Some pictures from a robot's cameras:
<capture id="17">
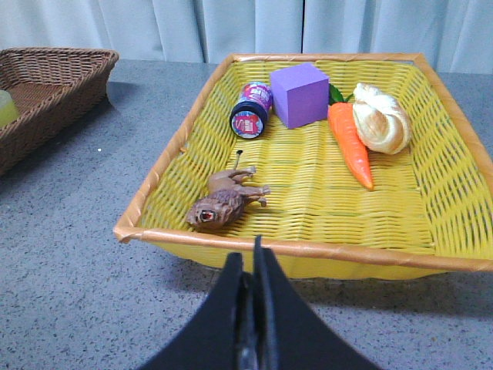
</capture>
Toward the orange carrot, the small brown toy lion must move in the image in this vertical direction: up.
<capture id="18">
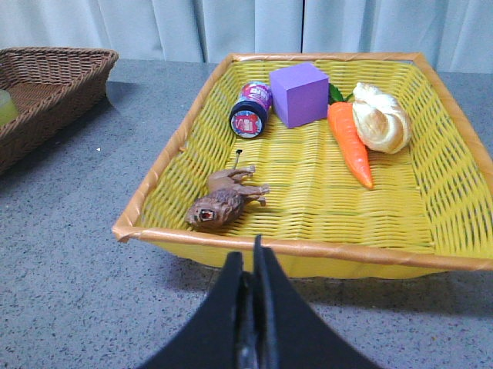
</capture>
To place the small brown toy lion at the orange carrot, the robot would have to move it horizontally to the right in the image.
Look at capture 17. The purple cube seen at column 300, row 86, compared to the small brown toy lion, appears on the right side in the image.
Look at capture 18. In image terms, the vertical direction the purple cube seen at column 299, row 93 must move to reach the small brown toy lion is down.
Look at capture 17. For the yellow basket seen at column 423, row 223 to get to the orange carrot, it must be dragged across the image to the left.
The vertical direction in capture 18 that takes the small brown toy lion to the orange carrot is up.
